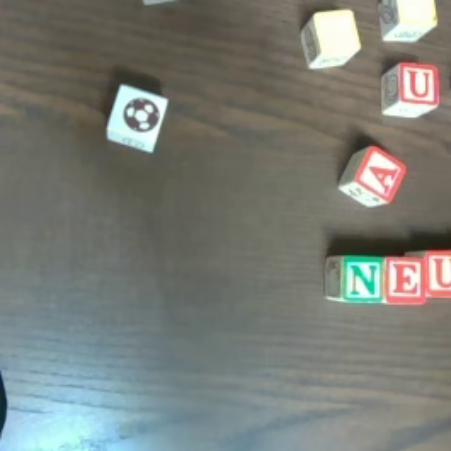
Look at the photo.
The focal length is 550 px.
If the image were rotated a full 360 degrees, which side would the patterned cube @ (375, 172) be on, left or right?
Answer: right
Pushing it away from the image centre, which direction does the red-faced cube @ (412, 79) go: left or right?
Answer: right
